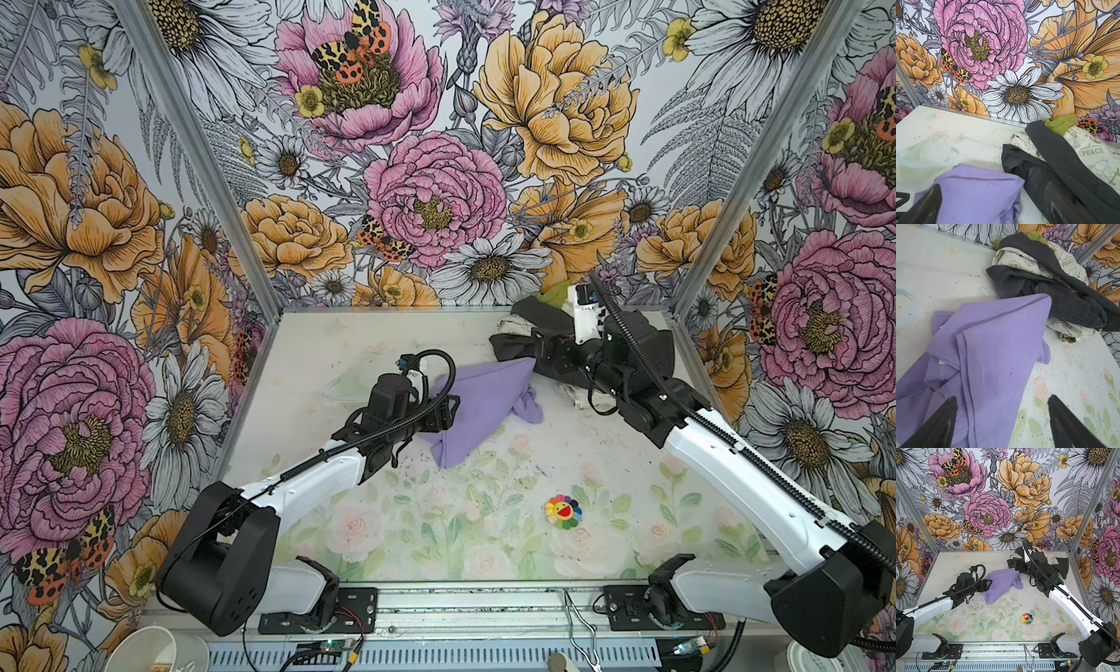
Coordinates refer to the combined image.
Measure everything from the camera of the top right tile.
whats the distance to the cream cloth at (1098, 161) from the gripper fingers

352 mm

